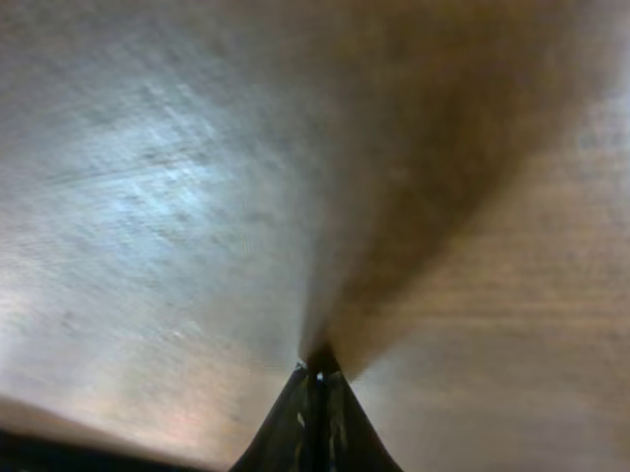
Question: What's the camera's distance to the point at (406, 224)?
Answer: Approx. 6.8 centimetres.

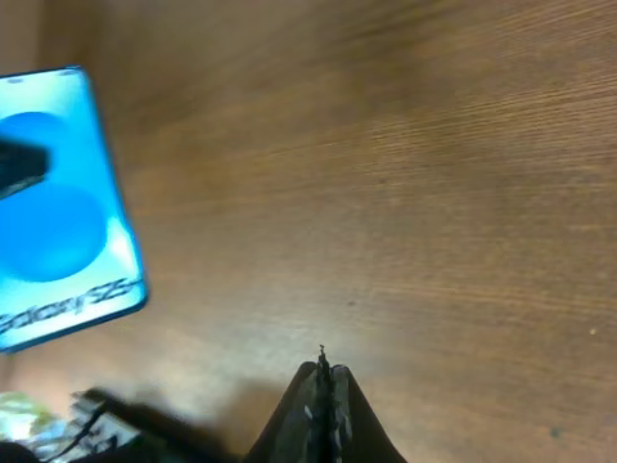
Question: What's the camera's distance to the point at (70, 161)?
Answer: Approx. 24.2 centimetres.

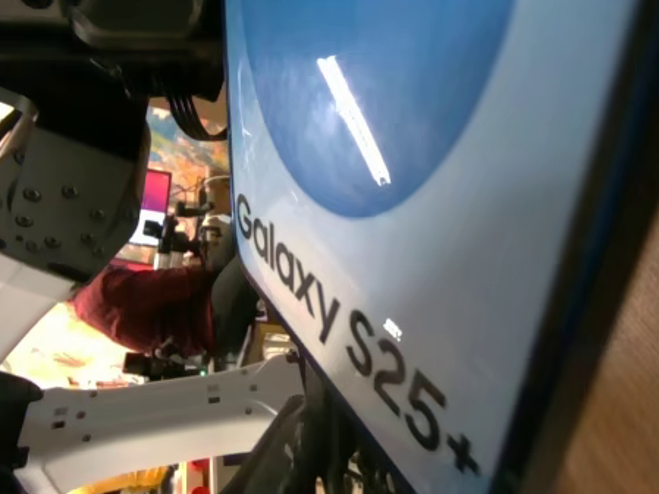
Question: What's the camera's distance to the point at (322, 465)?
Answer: Approx. 7.9 centimetres.

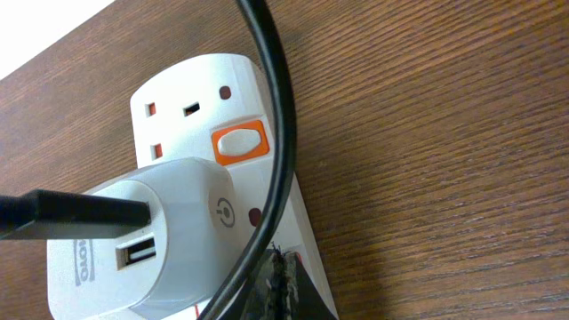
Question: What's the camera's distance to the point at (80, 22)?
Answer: Approx. 24.4 centimetres.

